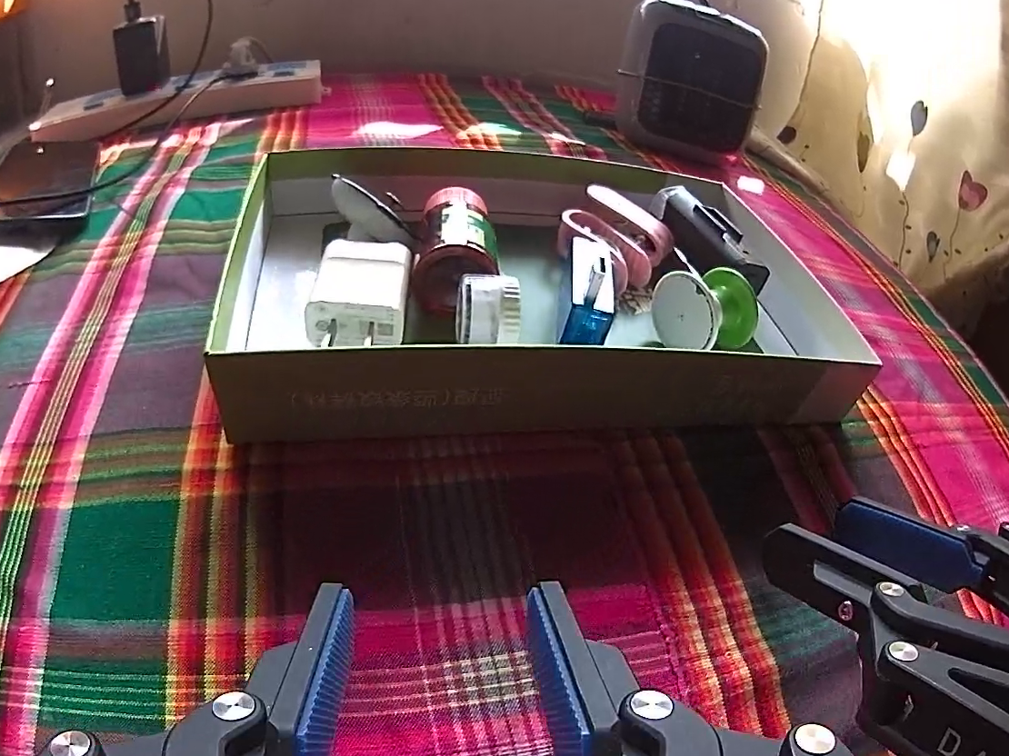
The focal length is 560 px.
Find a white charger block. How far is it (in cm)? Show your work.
Pixel: (358, 297)
Edge pixels: (312, 291), (405, 297)
Size in pixels = √((405 − 312)² + (297 − 291)²) = 93 px
Physical size ≈ 3.1 cm
Depth = focal length × physical size ÷ size in pixels = 560 × 3.1 ÷ 93 = 18.7 cm
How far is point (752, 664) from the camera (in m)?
0.130
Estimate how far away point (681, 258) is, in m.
0.234
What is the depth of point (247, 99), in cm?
36.2
